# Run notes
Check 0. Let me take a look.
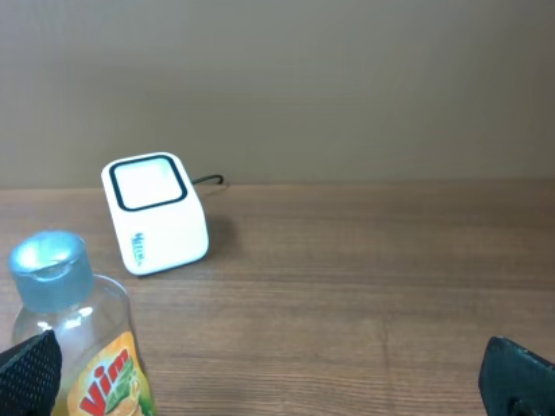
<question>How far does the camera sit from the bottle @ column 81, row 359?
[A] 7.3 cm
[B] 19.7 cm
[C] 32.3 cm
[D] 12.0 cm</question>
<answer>B</answer>
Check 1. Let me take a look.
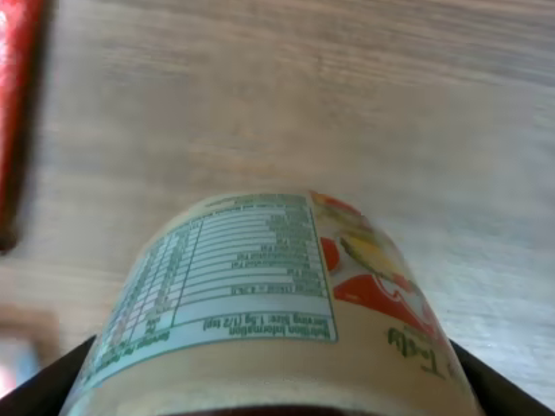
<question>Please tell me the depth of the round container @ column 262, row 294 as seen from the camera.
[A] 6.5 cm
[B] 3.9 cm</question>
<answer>A</answer>
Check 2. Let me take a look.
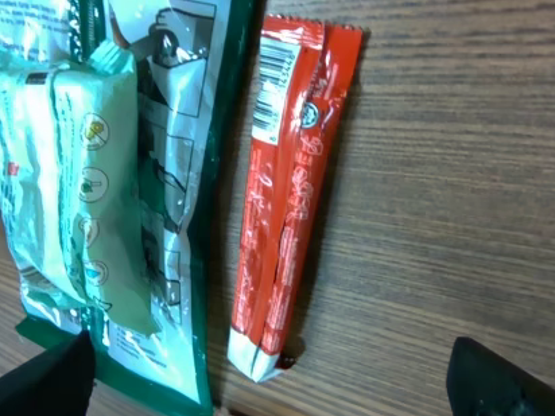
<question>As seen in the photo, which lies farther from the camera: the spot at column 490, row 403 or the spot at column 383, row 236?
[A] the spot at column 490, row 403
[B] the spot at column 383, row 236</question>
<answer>B</answer>
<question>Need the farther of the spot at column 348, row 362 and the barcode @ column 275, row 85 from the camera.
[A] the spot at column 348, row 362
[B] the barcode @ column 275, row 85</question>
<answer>A</answer>
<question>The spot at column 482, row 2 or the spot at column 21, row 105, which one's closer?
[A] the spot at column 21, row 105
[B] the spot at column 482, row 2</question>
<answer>B</answer>
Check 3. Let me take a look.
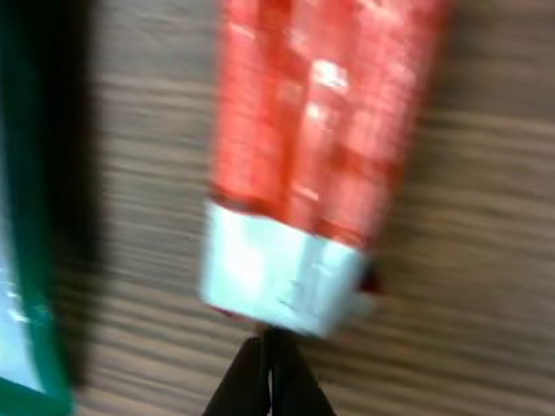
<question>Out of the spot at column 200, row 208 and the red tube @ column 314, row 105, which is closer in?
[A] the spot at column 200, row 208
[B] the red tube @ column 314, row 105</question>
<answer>B</answer>
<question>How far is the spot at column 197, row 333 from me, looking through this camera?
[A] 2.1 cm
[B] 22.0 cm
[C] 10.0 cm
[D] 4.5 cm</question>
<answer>C</answer>
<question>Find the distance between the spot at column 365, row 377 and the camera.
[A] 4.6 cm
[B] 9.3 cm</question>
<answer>B</answer>
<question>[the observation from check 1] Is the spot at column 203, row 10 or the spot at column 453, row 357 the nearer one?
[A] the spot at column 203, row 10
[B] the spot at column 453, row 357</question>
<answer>B</answer>
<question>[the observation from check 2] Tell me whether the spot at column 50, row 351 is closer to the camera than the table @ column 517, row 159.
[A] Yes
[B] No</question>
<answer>A</answer>
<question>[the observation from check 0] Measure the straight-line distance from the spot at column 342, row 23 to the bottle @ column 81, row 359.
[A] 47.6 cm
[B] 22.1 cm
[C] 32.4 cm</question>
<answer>A</answer>
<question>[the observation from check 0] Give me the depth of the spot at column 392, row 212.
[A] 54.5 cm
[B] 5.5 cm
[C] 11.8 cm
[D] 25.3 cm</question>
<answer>A</answer>
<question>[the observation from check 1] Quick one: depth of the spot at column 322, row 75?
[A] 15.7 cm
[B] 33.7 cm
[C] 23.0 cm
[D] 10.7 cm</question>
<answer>A</answer>
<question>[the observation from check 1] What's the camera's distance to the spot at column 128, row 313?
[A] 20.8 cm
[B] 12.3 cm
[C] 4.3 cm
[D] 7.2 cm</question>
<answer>D</answer>
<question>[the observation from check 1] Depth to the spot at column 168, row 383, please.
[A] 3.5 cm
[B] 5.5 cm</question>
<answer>B</answer>
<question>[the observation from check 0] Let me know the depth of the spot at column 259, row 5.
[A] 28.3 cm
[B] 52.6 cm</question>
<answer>B</answer>
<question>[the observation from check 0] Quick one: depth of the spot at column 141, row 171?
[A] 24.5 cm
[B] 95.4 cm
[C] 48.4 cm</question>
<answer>C</answer>
